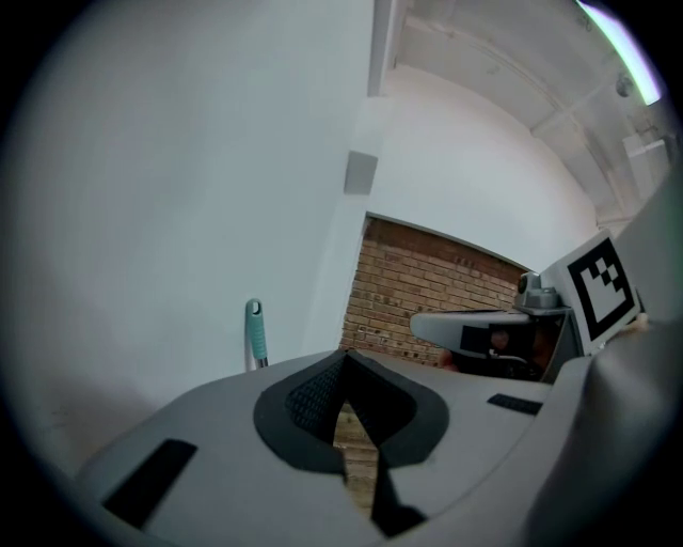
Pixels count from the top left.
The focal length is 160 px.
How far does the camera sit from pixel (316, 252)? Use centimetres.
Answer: 62.1 centimetres
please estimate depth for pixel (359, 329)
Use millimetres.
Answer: 1061 millimetres
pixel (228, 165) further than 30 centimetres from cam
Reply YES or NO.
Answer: NO
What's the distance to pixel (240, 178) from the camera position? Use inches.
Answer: 5.9 inches
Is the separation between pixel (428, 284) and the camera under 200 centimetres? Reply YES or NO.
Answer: YES
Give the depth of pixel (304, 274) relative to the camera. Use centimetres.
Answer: 53.1 centimetres
